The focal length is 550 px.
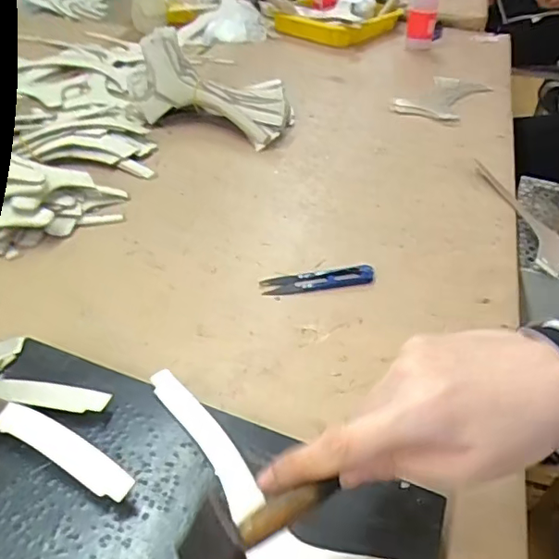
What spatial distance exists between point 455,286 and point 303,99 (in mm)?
445

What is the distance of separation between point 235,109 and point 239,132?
0.03 m

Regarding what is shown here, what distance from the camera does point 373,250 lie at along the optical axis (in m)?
0.54

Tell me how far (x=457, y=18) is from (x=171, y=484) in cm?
121.2

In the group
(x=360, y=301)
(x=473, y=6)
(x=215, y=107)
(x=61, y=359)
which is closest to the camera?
(x=61, y=359)

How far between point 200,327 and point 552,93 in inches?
79.97

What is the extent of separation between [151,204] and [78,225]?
0.08 m

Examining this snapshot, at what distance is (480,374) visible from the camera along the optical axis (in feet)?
0.83

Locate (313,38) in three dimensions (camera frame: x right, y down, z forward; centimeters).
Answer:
(6.5, -46.6, 106.8)

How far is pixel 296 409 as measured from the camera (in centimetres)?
38.9

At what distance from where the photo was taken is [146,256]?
1.692 feet

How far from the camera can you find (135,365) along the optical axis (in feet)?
1.37

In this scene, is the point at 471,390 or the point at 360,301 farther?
the point at 360,301

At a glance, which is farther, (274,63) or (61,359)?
(274,63)

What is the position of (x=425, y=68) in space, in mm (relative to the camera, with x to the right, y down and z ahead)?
(261, -379, 989)

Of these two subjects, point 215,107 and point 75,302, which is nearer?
point 75,302

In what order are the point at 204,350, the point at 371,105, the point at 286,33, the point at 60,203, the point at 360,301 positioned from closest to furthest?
the point at 204,350 < the point at 360,301 < the point at 60,203 < the point at 371,105 < the point at 286,33

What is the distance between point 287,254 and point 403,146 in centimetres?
29.5

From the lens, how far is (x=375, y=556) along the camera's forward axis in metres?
0.29

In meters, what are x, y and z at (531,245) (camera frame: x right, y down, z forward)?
(0.271, -0.036, 0.594)

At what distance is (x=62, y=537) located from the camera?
0.947 ft

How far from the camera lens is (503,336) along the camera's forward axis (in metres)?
0.29

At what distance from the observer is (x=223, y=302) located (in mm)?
469
